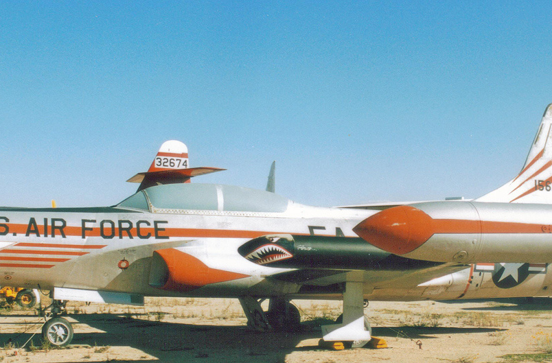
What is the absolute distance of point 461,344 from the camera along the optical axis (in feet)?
38.0

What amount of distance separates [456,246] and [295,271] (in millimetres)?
3412

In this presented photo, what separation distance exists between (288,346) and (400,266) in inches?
131

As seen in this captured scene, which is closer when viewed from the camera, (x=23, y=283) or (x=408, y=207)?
(x=408, y=207)

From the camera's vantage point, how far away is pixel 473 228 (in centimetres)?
727

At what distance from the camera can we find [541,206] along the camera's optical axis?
791 cm

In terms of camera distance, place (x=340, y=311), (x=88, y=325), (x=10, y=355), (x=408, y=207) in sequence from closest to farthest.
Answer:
(x=408, y=207), (x=10, y=355), (x=88, y=325), (x=340, y=311)

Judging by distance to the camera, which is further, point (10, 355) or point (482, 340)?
point (482, 340)

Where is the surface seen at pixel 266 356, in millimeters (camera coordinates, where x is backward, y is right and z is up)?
(-9921, -169, -3180)

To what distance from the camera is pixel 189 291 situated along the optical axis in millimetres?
9207

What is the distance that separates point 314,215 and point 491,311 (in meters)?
10.7

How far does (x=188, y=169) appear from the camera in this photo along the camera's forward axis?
15634mm

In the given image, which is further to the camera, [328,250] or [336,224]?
[336,224]

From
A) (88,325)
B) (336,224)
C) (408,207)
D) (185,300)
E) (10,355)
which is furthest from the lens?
(185,300)

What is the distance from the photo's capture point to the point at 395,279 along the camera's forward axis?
1056 cm

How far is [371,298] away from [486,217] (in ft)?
15.2

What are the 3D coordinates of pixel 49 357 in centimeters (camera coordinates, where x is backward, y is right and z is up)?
(-945, -393, -305)

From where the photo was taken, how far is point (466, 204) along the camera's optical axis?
24.8 feet

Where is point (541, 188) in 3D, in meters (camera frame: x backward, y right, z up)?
(-13.42, 6.44, -0.17)

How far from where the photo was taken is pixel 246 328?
13804 mm

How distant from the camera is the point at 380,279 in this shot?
33.2 ft

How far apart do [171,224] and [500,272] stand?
7.40 metres

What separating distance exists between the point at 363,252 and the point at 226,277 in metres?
2.35
